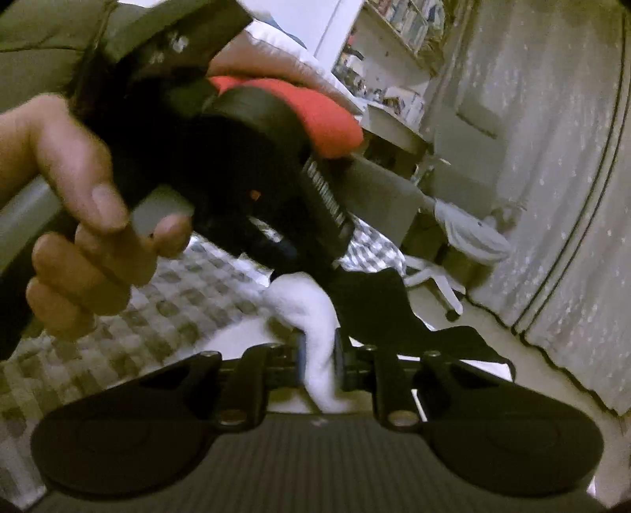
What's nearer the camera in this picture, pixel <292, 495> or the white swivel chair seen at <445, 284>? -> pixel <292, 495>
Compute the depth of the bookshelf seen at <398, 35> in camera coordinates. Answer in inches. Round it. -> 47 inches
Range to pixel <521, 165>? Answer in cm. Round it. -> 133 centimeters
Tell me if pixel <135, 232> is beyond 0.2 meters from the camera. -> no
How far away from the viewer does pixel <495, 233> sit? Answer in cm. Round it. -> 121 centimeters
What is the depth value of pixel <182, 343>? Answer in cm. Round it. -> 19 centimeters
